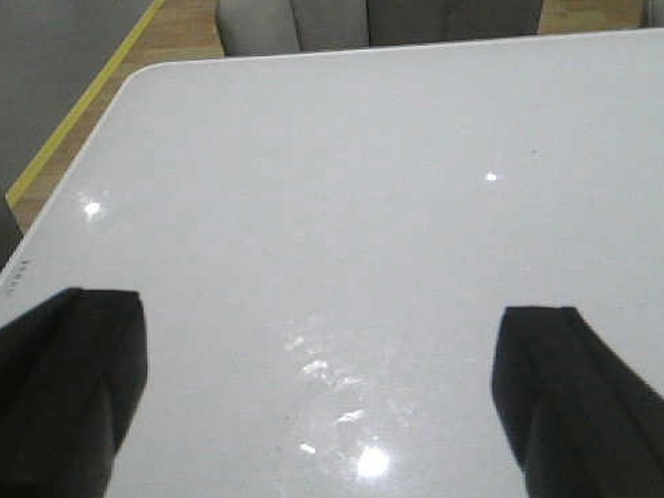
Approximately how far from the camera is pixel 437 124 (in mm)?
671

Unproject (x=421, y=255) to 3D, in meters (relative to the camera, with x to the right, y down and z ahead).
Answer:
(0.072, 0.005, 0.531)

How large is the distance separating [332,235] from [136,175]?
0.229 meters

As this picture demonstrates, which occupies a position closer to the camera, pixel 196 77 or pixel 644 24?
pixel 196 77

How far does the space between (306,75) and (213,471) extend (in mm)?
500

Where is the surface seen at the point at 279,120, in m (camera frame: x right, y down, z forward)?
(-0.057, -0.140, 0.708)

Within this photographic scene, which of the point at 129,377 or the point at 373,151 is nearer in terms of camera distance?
the point at 129,377

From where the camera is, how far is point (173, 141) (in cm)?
69.8

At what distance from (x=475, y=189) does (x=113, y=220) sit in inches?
13.05

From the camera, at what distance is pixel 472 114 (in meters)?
0.677

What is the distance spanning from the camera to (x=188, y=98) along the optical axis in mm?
764

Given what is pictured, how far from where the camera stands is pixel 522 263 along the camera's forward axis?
0.513 metres

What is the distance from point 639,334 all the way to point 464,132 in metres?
0.275

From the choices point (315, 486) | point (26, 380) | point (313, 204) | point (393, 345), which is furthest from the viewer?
point (313, 204)

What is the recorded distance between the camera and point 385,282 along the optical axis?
51.4 cm

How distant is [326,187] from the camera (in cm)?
61.1

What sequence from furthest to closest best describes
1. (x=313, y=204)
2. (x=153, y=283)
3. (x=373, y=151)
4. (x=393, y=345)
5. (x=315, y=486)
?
(x=373, y=151)
(x=313, y=204)
(x=153, y=283)
(x=393, y=345)
(x=315, y=486)

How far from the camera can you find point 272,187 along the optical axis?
0.620m

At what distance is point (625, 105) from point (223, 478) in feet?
1.712

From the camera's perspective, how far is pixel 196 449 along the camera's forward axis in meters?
0.426

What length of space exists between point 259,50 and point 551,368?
946 mm

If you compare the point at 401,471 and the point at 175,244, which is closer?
the point at 401,471

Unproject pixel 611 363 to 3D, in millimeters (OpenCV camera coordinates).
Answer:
(39, 16, 95)
